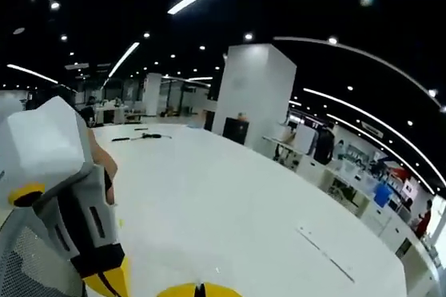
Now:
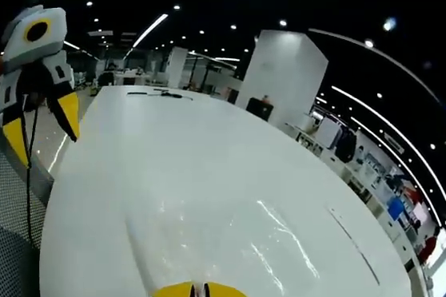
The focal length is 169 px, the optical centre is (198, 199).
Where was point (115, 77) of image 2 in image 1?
[95, 110]
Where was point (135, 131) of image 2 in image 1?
[129, 189]
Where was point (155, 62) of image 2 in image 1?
[131, 90]
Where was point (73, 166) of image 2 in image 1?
hidden
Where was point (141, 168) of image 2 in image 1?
[142, 228]
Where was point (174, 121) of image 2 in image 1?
[159, 171]
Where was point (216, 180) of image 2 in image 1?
[198, 228]
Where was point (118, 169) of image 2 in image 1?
[126, 231]
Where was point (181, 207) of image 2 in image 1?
[176, 255]
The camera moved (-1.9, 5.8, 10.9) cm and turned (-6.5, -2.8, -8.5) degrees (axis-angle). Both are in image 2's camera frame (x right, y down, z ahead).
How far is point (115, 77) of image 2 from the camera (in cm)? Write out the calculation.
Match in image 1: (95, 110)
Lens distortion: too large to triangulate
Depth ≈ 300.2 cm
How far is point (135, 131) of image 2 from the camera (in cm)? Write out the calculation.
Match in image 1: (129, 189)
Lens distortion: too large to triangulate
Depth ≈ 38.2 cm
